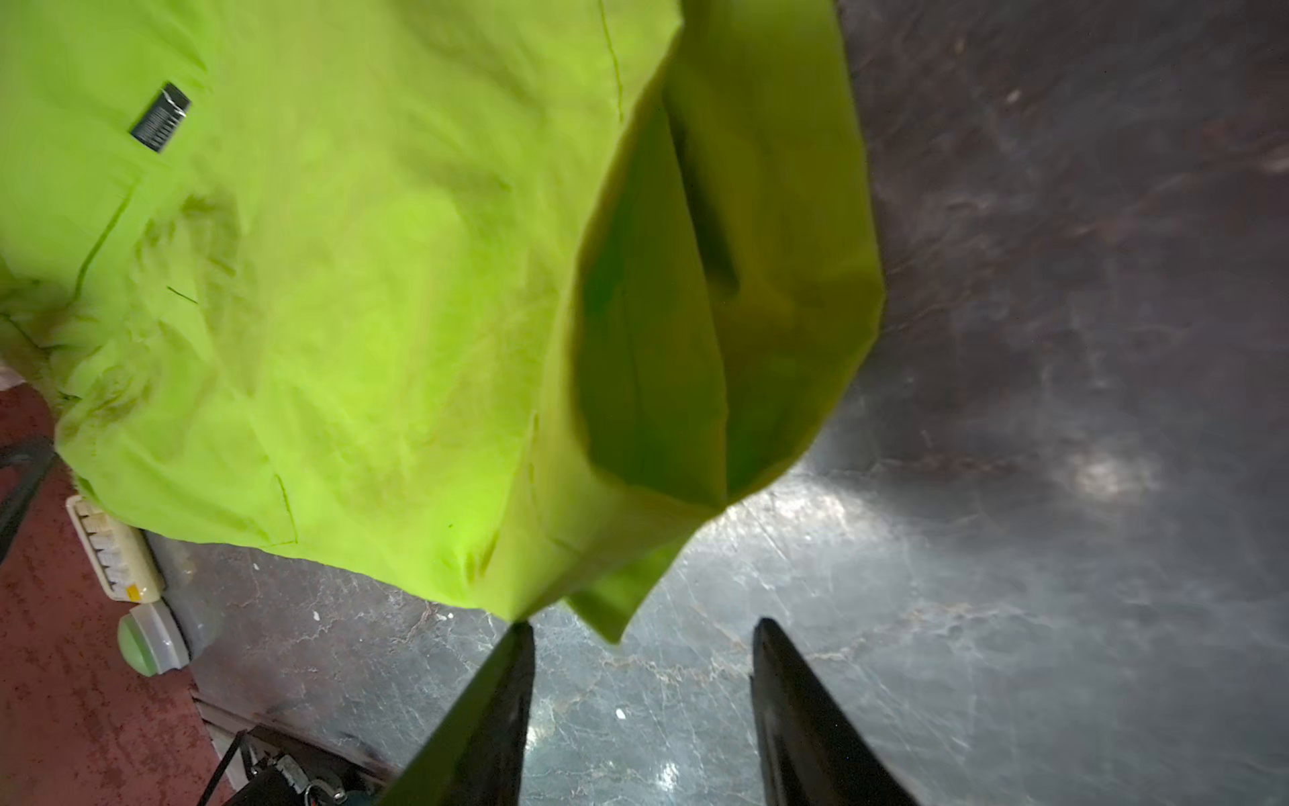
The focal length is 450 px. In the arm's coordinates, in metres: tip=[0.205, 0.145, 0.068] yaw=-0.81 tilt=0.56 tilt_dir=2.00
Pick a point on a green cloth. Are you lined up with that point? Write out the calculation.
Green cloth: at (467, 309)
Spot straight below the gripper: (727, 513)
Offset right in the image ≈ -0.090 m
Offset up in the image ≈ 0.056 m
Image right, in the arm's axes = (cos(yaw), sin(yaw)) = (cos(-0.81), sin(-0.81)) = (0.689, -0.724)
Image up, in the arm's axes = (-sin(yaw), cos(yaw)) = (0.724, 0.689)
Move = offset right * image right + offset up * image up = -0.090 * (0.689, -0.724) + 0.056 * (0.724, 0.689) = (-0.021, 0.104) m
Target = tip + move = (0.205, 0.145) + (-0.021, 0.104) = (0.184, 0.249) m
Distance to move = sqrt((-0.021)^2 + 0.104^2) = 0.106 m
Lined up (within 0.02 m)? 0.106 >= 0.02, so no
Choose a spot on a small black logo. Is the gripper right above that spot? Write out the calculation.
Small black logo: at (154, 129)
Spot straight below the gripper: (727, 513)
Offset right in the image ≈ -0.277 m
Offset up in the image ≈ 0.125 m
Image right, in the arm's axes = (cos(yaw), sin(yaw)) = (cos(-0.81), sin(-0.81)) = (0.689, -0.724)
Image up, in the arm's axes = (-sin(yaw), cos(yaw)) = (0.724, 0.689)
Move = offset right * image right + offset up * image up = -0.277 * (0.689, -0.724) + 0.125 * (0.724, 0.689) = (-0.100, 0.287) m
Target = tip + move = (0.205, 0.145) + (-0.100, 0.287) = (0.105, 0.432) m
Distance to move = sqrt((-0.100)^2 + 0.287^2) = 0.304 m
Lined up (within 0.02 m)? 0.304 >= 0.02, so no
